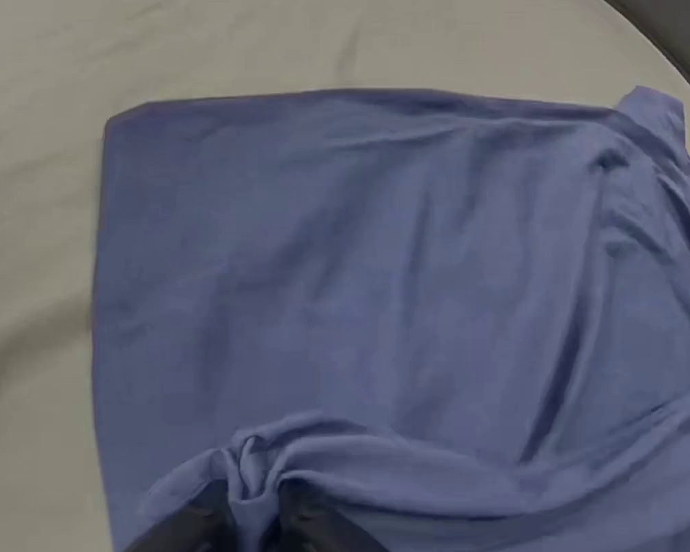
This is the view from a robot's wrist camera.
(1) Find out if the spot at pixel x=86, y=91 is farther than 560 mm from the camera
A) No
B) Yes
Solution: A)
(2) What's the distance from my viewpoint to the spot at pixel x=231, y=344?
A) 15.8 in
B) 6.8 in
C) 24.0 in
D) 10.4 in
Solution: B)
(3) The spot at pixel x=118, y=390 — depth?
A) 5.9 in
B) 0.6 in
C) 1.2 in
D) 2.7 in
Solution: A)
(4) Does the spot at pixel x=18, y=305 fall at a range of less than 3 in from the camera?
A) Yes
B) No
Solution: B)
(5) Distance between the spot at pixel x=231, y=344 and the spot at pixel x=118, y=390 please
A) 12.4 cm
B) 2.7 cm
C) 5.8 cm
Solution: C)
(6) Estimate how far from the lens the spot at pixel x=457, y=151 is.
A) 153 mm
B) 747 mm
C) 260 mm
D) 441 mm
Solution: C)
